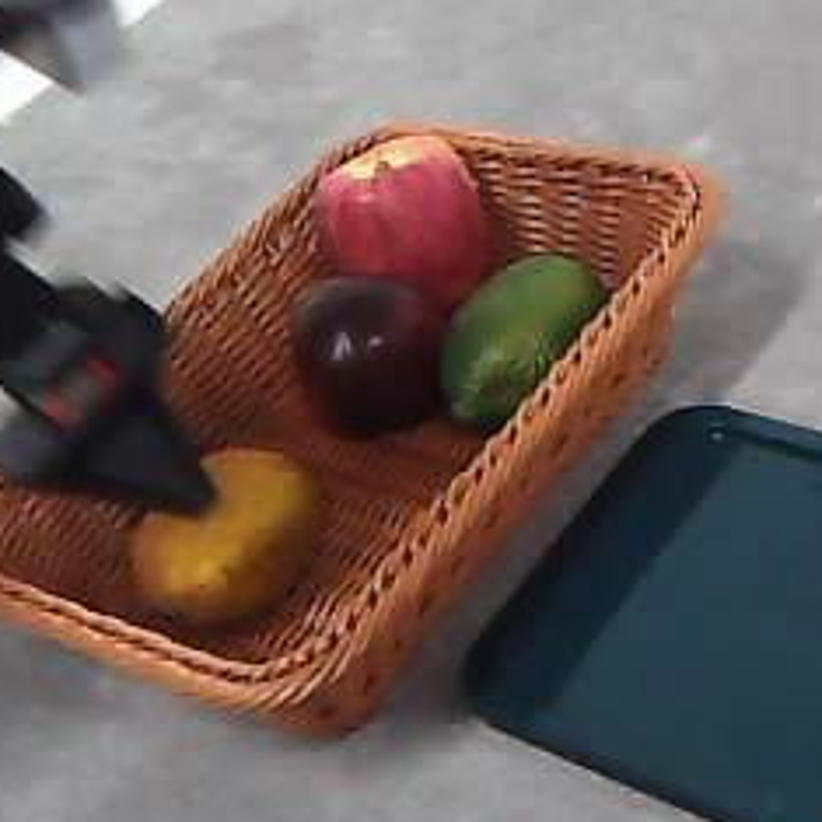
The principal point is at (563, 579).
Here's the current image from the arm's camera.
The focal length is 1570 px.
Operator: What translation vector, in cm, points from the camera to the red apple? Axes: x right, y down, z forward.
Robot: (-6.4, -14.8, 63.3)
